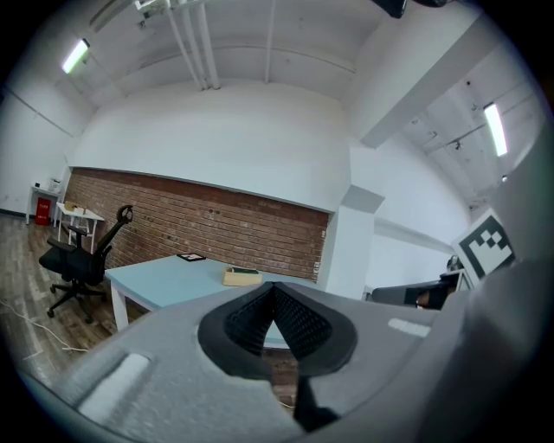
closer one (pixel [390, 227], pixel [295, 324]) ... Pixel [295, 324]
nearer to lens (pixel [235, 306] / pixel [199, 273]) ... Pixel [235, 306]
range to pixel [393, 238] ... 133.3 cm
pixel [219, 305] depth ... 6.7 cm
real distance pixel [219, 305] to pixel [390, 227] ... 195.6 cm
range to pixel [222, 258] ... 112.7 cm
